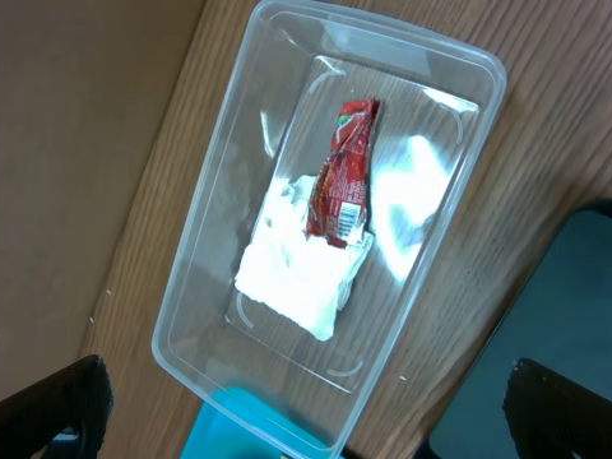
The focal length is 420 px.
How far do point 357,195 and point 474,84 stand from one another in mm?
127

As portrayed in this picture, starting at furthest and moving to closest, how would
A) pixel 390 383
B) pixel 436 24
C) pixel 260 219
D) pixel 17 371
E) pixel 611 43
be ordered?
pixel 17 371, pixel 260 219, pixel 390 383, pixel 436 24, pixel 611 43

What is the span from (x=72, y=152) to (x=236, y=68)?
7.46 inches

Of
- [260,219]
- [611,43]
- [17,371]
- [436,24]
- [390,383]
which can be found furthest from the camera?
[17,371]

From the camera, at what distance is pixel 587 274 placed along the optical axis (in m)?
0.32

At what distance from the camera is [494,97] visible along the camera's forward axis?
248mm

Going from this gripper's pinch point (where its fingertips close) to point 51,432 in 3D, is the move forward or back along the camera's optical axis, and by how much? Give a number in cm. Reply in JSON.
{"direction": "back", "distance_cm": 2.0}

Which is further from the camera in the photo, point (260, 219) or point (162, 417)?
point (162, 417)

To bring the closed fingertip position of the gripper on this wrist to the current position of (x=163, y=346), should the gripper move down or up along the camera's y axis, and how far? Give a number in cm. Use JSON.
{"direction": "down", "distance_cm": 6.8}

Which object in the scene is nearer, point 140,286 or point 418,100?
point 418,100

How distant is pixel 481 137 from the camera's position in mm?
272

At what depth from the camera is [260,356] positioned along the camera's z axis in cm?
43.8

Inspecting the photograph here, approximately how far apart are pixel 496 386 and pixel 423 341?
0.07m

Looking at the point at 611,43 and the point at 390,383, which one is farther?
the point at 390,383

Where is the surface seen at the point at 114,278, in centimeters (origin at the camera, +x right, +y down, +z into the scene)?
(-23.8, 6.1, 51.2)

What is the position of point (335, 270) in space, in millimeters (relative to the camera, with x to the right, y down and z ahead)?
(28, 38, 384)

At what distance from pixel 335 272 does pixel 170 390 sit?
0.27 meters

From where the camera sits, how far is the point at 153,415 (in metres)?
0.51

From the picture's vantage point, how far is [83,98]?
0.37 meters

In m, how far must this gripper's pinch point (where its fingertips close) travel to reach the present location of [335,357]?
0.33

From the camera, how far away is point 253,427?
42.0cm

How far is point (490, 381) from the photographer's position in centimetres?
35.1

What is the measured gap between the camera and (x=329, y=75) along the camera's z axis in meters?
0.38

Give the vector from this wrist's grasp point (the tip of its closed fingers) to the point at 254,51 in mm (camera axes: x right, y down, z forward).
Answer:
(-39, -168, 215)

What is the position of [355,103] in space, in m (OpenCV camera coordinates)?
(0.044, -0.112, 0.368)

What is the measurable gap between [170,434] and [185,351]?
191mm

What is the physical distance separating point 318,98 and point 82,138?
0.738ft
